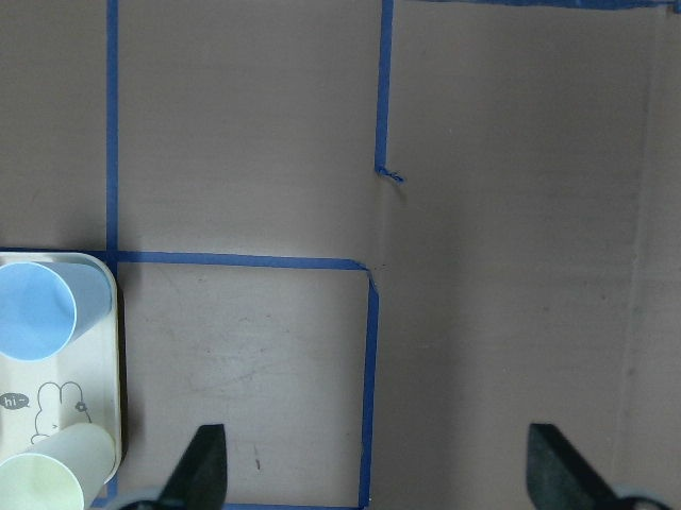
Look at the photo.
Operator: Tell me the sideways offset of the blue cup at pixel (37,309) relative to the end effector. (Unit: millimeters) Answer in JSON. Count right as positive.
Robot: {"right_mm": -281}
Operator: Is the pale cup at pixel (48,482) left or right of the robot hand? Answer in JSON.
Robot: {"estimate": "left"}
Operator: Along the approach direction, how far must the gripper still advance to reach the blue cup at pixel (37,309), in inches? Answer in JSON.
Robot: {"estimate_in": 10.5}
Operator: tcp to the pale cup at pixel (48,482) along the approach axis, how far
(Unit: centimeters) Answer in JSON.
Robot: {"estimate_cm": 26.4}
